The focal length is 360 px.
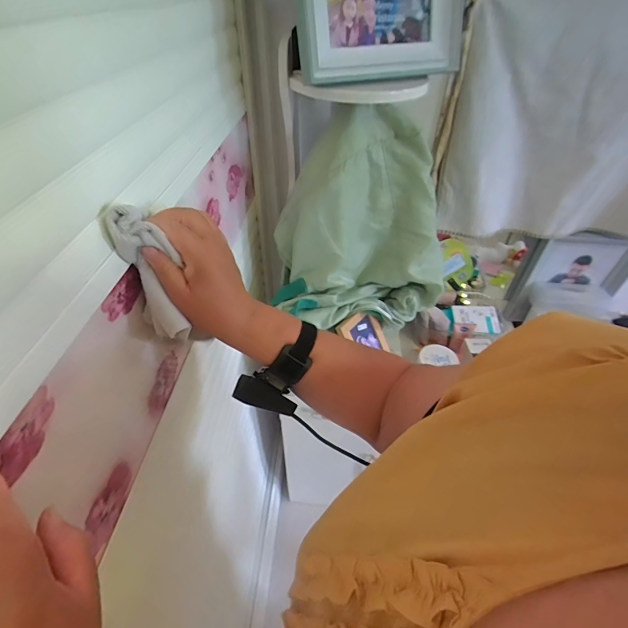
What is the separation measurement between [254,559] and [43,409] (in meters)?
0.993

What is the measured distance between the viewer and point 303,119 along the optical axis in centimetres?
83.6

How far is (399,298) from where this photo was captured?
0.902m

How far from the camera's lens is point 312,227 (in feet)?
2.414

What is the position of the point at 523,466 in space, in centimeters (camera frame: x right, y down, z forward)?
(10.9, 8.0, 18.6)

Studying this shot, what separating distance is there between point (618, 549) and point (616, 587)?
14 millimetres

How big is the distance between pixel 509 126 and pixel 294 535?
1.503 metres

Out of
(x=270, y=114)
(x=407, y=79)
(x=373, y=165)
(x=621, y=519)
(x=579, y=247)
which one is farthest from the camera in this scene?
(x=579, y=247)

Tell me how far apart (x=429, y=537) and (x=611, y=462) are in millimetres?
98

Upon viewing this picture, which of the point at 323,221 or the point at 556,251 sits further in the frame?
the point at 556,251

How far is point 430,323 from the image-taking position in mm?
977

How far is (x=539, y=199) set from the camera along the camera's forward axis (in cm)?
95.7

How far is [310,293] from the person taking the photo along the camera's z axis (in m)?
0.814

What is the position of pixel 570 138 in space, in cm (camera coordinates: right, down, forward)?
(53.8, -36.9, 75.1)

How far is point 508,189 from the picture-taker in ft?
3.143

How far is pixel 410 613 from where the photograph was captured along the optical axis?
7.22 inches

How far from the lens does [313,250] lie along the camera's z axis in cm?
76.7

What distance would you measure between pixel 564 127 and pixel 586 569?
846 millimetres

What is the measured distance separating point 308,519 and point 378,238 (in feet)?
3.840

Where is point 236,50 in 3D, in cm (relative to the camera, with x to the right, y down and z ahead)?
(-15.1, -51.2, 69.7)

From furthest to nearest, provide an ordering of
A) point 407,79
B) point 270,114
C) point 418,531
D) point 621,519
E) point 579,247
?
point 579,247 > point 270,114 > point 407,79 > point 418,531 > point 621,519

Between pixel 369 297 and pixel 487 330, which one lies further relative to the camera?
pixel 487 330
